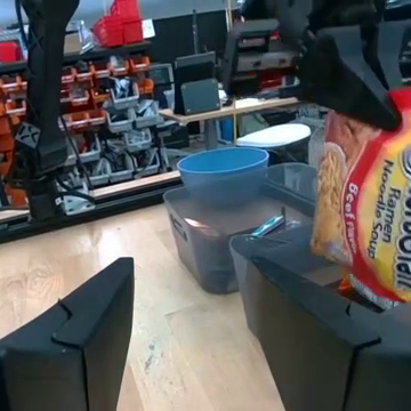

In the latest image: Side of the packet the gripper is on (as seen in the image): left
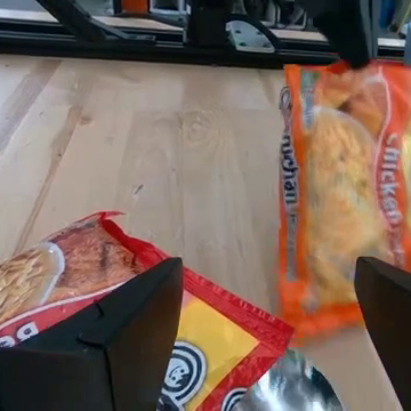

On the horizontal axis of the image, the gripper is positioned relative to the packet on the left.
